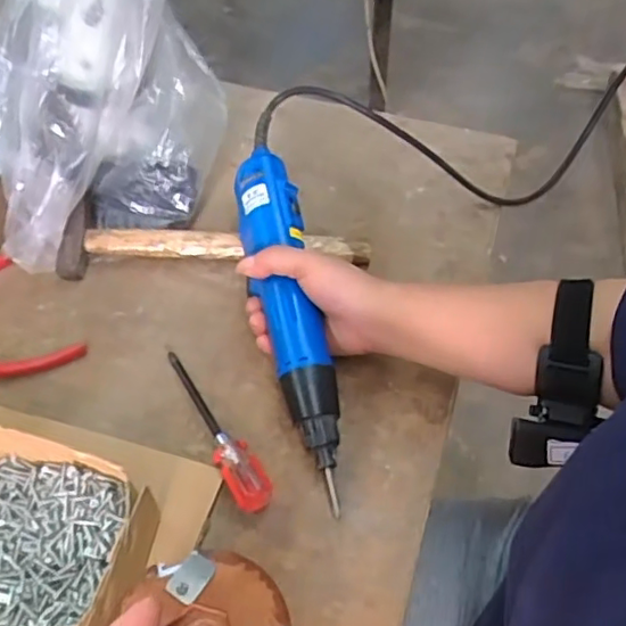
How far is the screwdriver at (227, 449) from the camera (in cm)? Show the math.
Edge pixels: (171, 350), (261, 511)
True span across the view ≈ 12.3 cm
Span in the image = sqrt((261 - 171)^2 + (511 - 350)^2) = 184 px
Focal length ≈ 670 px
Distance from the camera = focal length * true span / span in the image = 670 * 12.3 / 184 = 44.8 cm
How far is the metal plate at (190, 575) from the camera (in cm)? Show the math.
Edge pixels: (204, 556), (173, 597)
True span across the view ≈ 2.3 cm
Span in the image = sqrt((204 - 173)^2 + (597 - 556)^2) = 51 px
Distance from the camera = focal length * true span / span in the image = 670 * 2.3 / 51 = 30.2 cm
